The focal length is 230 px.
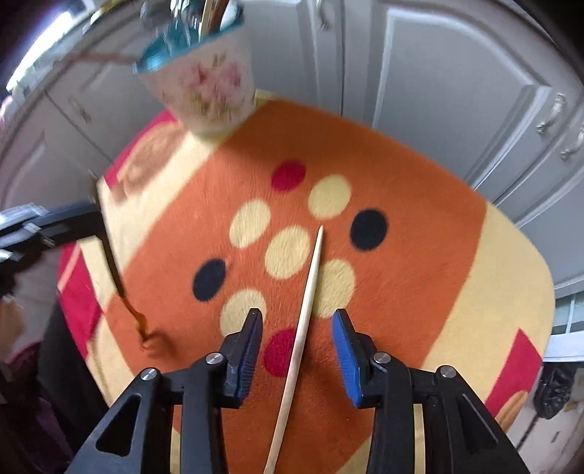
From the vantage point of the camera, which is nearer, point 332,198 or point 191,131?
point 332,198

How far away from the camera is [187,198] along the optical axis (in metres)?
0.190

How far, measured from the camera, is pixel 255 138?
0.662ft

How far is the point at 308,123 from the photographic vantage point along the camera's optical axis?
200 mm

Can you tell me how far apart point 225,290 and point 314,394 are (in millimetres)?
98

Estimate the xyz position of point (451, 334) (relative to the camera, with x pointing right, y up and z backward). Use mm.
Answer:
(116, -56, -130)

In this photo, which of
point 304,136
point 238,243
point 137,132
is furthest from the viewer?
point 137,132

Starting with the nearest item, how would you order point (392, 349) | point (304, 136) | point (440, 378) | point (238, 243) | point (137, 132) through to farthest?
point (440, 378) → point (392, 349) → point (238, 243) → point (304, 136) → point (137, 132)

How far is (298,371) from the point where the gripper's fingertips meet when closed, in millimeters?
40

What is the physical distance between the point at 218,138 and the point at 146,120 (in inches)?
20.52

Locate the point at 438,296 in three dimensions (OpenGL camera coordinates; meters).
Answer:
(0.106, -0.028, -0.139)

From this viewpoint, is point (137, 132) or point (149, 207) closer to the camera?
point (149, 207)

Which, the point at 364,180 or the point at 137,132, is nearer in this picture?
the point at 364,180

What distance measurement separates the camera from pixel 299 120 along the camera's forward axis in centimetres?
20.3

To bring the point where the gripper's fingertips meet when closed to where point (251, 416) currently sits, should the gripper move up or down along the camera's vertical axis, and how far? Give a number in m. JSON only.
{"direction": "down", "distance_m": 0.076}

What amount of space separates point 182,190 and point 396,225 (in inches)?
7.71

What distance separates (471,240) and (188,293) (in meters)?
0.237

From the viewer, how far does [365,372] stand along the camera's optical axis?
72 mm

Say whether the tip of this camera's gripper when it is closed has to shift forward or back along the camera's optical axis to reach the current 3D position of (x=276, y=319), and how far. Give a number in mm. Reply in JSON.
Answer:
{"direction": "forward", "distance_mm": 20}

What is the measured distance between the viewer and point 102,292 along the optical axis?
0.174 m

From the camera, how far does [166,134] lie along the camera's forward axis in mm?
231

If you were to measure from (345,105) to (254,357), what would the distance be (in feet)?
1.890

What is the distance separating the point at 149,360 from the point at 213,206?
5.79 inches

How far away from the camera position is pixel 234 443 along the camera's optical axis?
12.4 centimetres

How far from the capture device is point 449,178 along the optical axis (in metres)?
0.165

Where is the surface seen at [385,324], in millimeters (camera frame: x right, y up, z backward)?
(62, -45, -139)

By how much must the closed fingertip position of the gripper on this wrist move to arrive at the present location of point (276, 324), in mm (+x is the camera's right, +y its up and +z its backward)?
(-13, -8, -20)
